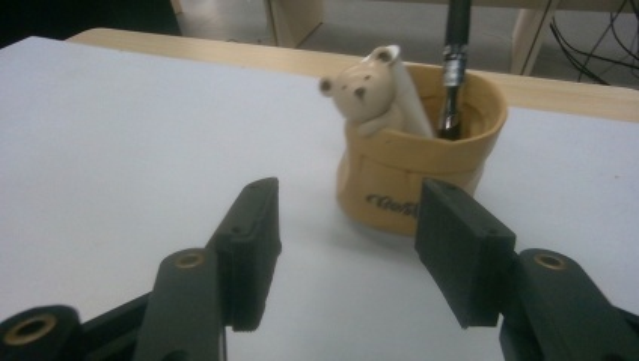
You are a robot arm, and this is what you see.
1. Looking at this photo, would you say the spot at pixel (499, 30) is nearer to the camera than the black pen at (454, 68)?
no
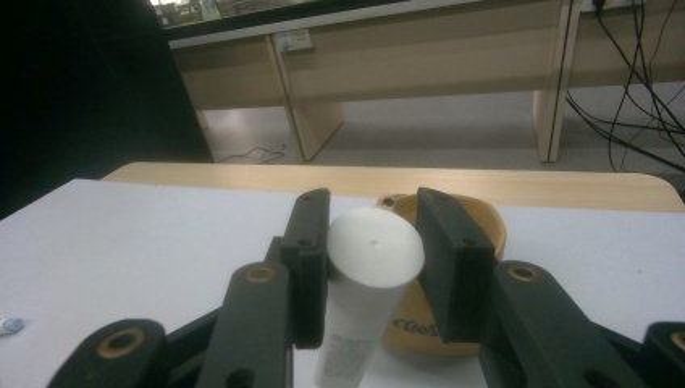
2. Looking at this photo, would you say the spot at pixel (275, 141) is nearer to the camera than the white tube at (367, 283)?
no
